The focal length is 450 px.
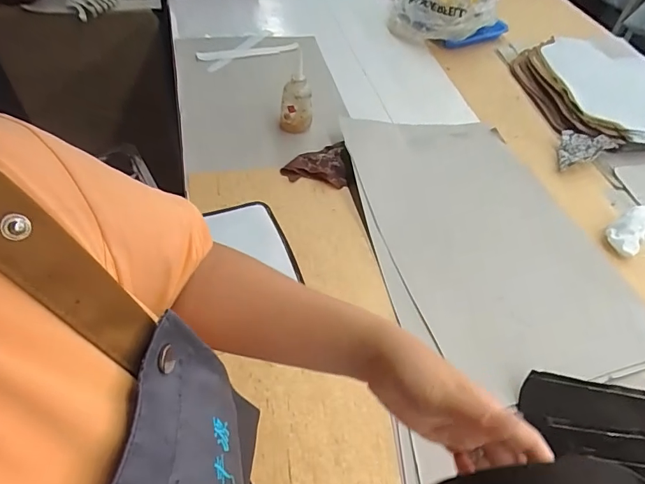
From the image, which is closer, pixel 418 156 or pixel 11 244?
pixel 11 244

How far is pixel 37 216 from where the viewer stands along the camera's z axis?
0.617ft

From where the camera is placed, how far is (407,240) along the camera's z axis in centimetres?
95.0

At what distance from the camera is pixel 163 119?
56.03 inches

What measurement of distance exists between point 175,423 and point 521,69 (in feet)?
3.602

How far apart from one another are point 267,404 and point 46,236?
0.448m

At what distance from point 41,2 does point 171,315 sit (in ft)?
4.808

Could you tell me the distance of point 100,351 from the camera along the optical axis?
21.0cm

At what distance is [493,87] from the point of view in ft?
3.535

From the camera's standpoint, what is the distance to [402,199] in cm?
96.7

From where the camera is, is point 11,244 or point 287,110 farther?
point 287,110

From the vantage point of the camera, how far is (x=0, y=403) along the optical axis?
0.166 metres

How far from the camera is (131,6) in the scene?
52.84 inches

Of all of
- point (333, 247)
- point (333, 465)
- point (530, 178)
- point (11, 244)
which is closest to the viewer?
point (11, 244)

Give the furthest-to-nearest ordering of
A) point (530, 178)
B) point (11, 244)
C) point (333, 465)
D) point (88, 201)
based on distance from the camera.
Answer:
1. point (530, 178)
2. point (333, 465)
3. point (88, 201)
4. point (11, 244)

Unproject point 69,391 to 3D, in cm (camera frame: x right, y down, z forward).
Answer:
(-10.4, 6.2, 18.7)

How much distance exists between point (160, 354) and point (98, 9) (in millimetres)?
1418

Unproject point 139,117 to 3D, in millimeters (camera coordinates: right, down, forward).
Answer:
(-581, -395, 1433)

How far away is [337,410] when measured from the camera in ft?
1.928

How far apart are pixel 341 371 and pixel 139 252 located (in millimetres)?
176

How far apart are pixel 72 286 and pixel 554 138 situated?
961mm

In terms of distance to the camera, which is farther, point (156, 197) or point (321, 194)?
point (321, 194)

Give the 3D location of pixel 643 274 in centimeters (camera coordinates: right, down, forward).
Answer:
(53.5, 5.4, 74.6)
